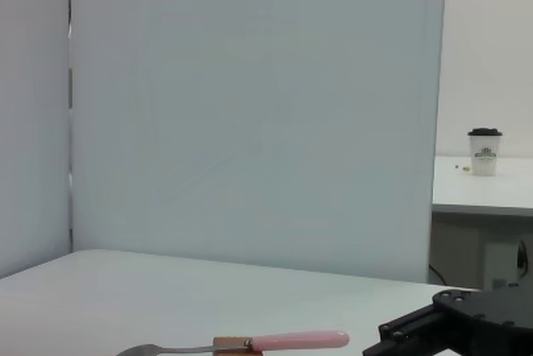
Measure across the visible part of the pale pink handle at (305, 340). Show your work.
Real size ≈ 6.3 cm
Opposite edges: (252, 343), (348, 338)
Size in pixels = √((348 − 252)² + (343 − 338)²) = 96 px
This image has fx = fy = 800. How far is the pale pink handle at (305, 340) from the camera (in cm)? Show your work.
Depth = focal length × real size / size in pixels = 800 × 6.3 / 96 = 52.5 cm
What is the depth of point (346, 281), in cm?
80.6
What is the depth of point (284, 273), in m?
0.833
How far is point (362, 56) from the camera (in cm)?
81.1
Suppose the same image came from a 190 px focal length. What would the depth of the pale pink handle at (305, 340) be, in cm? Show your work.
Depth = focal length × real size / size in pixels = 190 × 6.3 / 96 = 12.5 cm
